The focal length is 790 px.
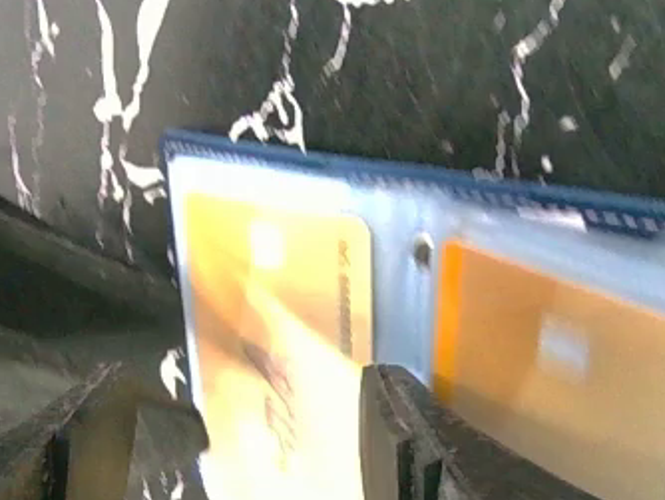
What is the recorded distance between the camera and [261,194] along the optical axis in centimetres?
16.4

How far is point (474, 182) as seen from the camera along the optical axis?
0.142 m

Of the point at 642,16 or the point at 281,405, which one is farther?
the point at 281,405

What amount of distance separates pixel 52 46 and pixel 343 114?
4.21 inches

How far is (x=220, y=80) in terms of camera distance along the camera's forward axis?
0.179m

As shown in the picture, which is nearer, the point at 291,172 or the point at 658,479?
the point at 658,479

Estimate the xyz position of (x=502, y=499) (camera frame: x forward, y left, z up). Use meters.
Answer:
(0.080, -0.017, -0.026)

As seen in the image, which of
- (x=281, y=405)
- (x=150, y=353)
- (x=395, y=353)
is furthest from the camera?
(x=150, y=353)

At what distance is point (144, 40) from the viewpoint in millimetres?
193

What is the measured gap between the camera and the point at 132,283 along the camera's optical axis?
194 mm

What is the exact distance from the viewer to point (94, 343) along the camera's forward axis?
0.199 metres

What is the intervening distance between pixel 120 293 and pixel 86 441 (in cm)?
9.5

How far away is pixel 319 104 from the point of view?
0.161 m

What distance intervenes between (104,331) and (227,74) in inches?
2.87

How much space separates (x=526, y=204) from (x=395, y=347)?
0.039 m

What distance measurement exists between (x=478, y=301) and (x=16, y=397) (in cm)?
8.7

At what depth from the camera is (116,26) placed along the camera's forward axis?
0.198 meters

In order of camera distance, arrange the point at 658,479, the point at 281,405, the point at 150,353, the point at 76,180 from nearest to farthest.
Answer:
1. the point at 658,479
2. the point at 281,405
3. the point at 150,353
4. the point at 76,180

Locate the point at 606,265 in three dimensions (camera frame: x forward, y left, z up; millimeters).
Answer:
(114, -39, -2)

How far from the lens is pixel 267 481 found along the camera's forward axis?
190 mm

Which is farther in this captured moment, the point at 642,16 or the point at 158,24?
the point at 158,24

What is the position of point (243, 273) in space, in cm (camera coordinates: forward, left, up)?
(17.5, 2.0, -0.5)

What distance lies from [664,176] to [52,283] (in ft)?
0.456
